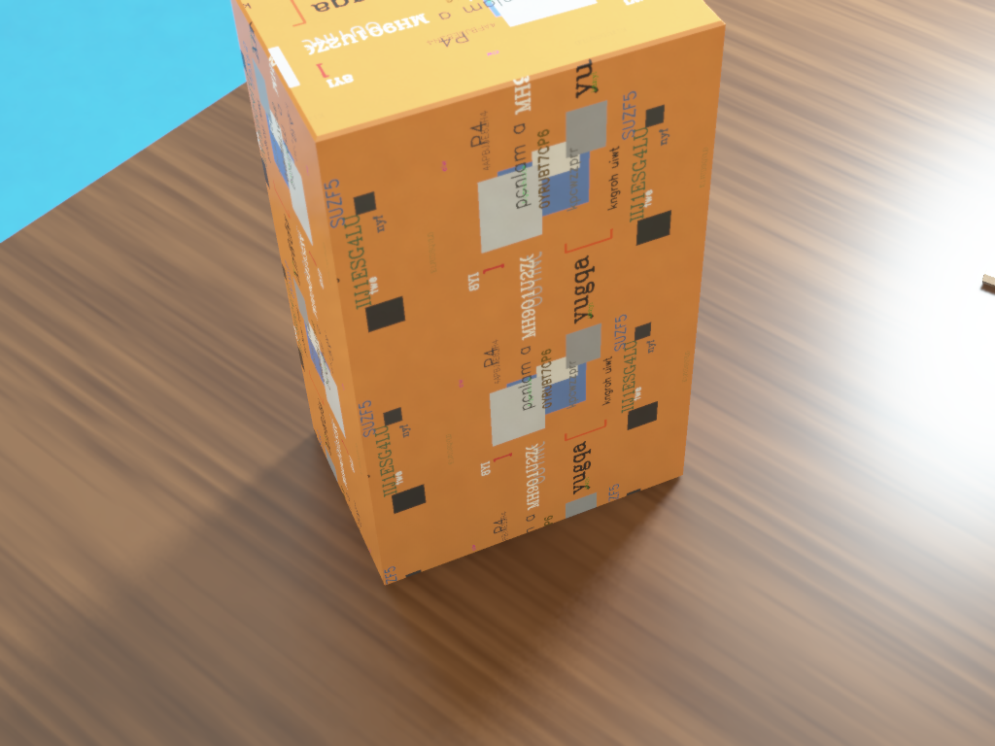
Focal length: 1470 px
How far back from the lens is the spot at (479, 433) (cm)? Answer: About 38.2 centimetres
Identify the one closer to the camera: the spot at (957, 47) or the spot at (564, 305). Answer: The spot at (564, 305)
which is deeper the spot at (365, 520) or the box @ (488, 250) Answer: The spot at (365, 520)
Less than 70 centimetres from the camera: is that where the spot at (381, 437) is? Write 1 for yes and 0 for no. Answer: 1
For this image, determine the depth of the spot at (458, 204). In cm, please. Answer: About 32.4 centimetres
